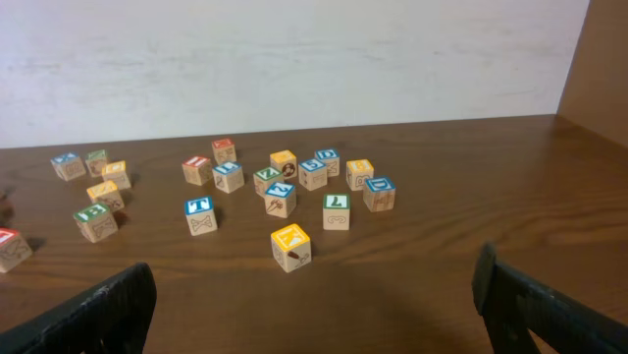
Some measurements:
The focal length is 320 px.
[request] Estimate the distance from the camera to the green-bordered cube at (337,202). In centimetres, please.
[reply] 35.9 cm
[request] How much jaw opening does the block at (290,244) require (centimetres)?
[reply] 3.9 cm
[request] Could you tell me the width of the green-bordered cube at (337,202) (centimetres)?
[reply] 2.9 cm
